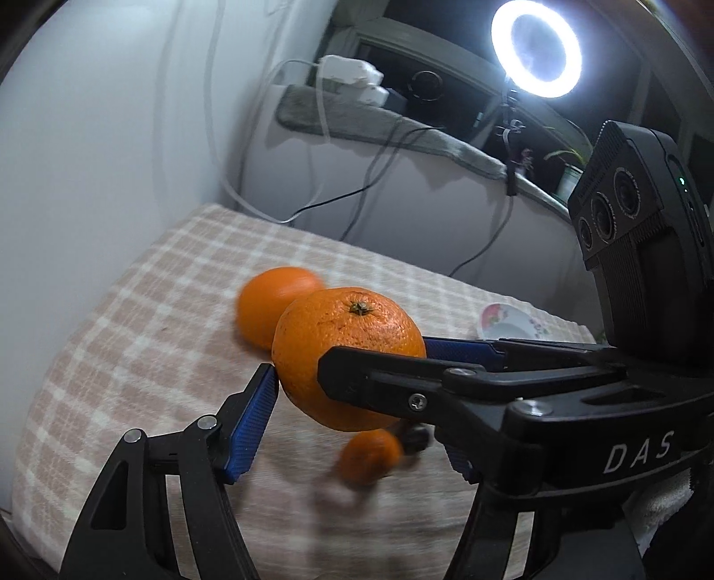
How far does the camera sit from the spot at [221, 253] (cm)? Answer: 28.1
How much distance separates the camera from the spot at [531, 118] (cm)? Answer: 86.1
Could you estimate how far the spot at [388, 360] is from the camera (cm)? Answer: 7.9
